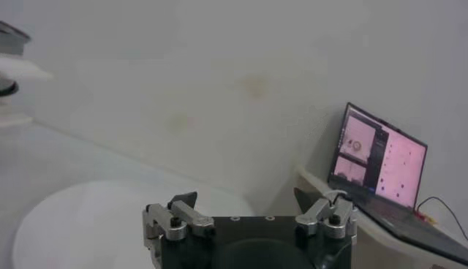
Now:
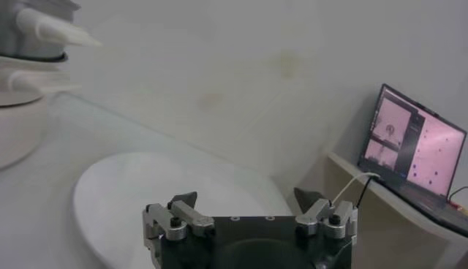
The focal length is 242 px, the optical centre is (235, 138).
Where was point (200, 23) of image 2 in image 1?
[168, 47]
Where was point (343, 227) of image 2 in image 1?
on the gripper
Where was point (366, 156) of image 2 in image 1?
[336, 173]
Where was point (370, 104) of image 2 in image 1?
[337, 122]
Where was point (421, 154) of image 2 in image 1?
[387, 168]
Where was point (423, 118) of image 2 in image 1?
[387, 134]
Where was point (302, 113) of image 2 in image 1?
[272, 132]
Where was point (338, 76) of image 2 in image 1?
[305, 96]
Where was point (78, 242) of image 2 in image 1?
out of view
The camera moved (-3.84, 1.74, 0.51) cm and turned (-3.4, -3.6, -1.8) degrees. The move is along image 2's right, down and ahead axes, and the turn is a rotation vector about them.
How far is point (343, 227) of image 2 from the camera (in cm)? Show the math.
Match in image 1: it moves with the camera, so can't triangulate
Estimated depth ≈ 14.9 cm
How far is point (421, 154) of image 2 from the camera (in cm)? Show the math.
Match in image 1: (387, 168)
Lens distortion: small
Without the rotation = (387, 168) rotated by (3.4, 3.6, 1.8) degrees = (407, 160)
Shift in x = 407 − 421 = -14 px
Pixels from centre = 407 − 235 = 172 px
Depth = (focal length × move right − pixels from centre × move ahead) / shift = (242 × (-3.84) − 172 × 0.51) / (-14) = (-929.28 − 87.72) / (-14) = -1017 / (-14) = 72.6 cm
